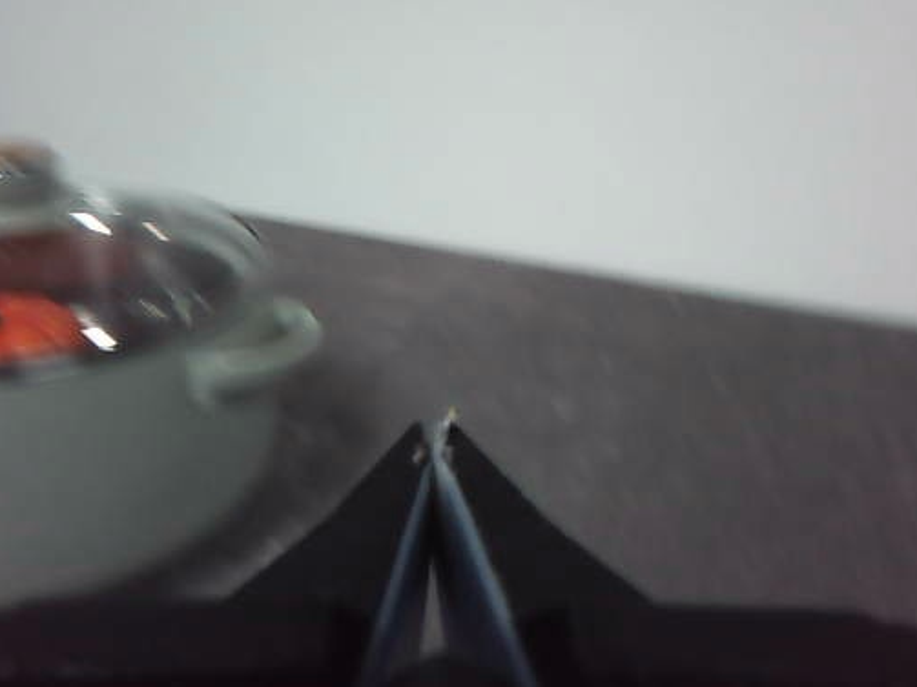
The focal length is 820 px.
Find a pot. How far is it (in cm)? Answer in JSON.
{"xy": [57, 454], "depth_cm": 32.6}
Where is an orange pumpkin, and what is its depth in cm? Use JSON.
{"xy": [2, 328], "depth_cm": 40.2}
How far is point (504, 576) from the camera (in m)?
0.084
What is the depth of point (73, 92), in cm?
95.3
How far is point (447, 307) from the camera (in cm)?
72.0
